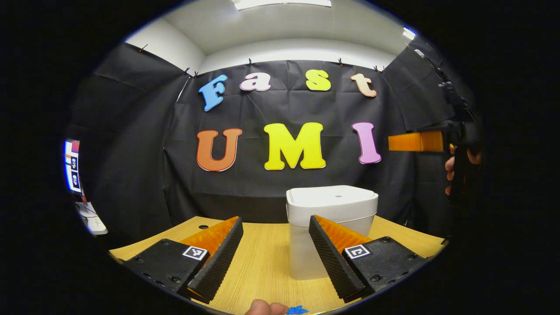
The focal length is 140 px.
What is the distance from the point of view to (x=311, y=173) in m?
0.776

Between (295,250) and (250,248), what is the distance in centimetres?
28.9

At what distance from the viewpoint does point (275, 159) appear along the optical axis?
790 mm

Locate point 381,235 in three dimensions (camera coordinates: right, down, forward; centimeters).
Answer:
(43.8, 35.8, 38.2)

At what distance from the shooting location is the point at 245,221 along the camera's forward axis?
70.8 centimetres

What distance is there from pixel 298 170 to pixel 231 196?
0.409 metres

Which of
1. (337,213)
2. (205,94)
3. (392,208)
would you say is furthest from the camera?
(205,94)

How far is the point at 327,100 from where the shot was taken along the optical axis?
84.1cm

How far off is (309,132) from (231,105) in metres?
0.556

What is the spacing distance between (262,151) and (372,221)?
0.686 metres

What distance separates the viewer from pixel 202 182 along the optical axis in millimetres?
742

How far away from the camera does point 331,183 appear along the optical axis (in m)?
0.768

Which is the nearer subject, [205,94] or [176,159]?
[176,159]

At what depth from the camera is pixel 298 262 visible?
224mm

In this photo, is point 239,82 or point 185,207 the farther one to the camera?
point 239,82

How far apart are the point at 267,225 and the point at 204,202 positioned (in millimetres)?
409

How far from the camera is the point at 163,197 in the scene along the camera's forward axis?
25.57 inches

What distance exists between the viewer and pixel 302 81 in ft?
2.777

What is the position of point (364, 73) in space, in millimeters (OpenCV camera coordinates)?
(720, -826, 775)

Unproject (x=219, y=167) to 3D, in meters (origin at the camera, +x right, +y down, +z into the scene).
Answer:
(-0.347, 0.048, 0.775)

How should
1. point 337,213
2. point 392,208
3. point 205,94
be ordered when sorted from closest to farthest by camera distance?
1. point 337,213
2. point 392,208
3. point 205,94

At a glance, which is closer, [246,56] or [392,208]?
[392,208]

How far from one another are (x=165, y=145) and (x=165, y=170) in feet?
0.630
